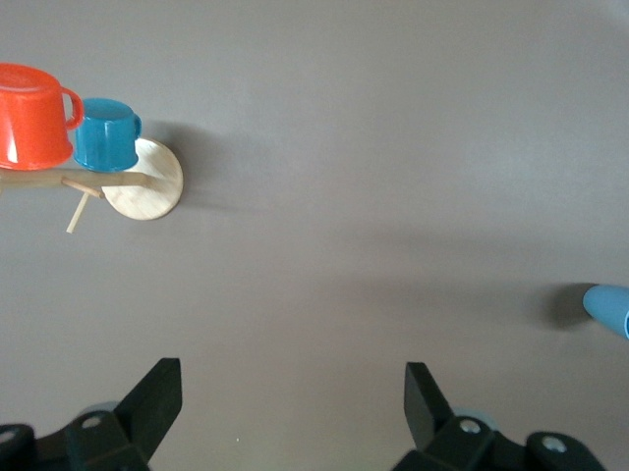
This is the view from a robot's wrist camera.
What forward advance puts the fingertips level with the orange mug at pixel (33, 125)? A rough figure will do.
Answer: 18cm
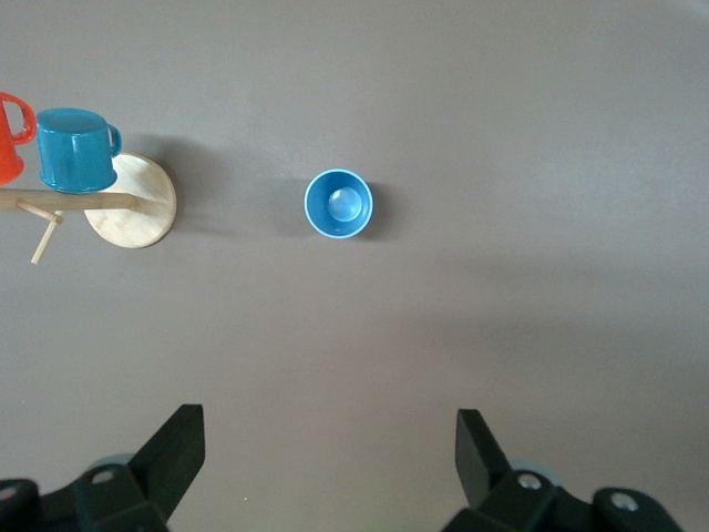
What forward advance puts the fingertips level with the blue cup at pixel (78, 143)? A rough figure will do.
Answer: 29cm
